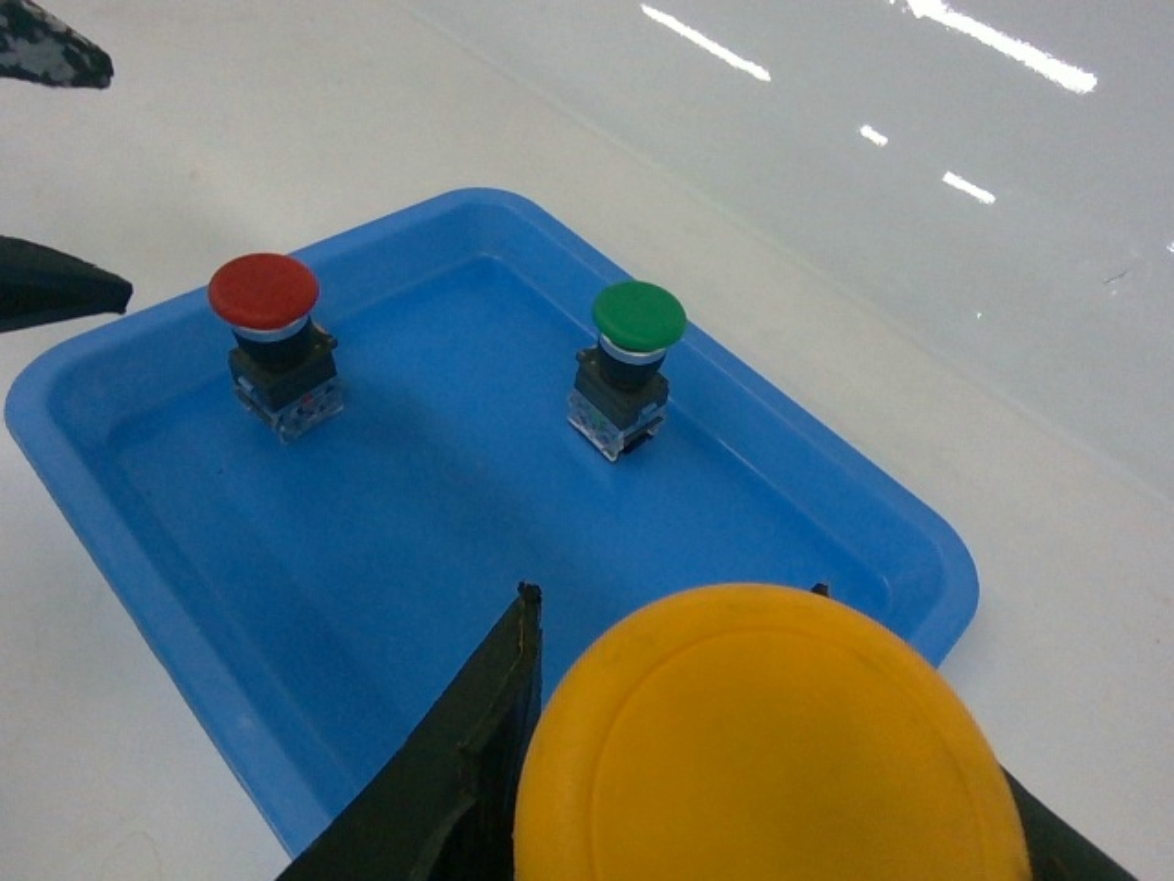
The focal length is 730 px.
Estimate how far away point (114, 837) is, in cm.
22.4
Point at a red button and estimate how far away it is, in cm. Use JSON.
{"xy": [263, 296], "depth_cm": 26.8}
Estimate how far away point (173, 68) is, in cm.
50.1
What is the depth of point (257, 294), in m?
0.268
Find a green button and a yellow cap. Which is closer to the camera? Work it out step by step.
Green button: pixel (641, 318), depth ≈ 29.1 cm
Yellow cap: pixel (771, 744), depth ≈ 6.3 cm
Comparison: 6.3 < 29.1
Closer to the camera: yellow cap
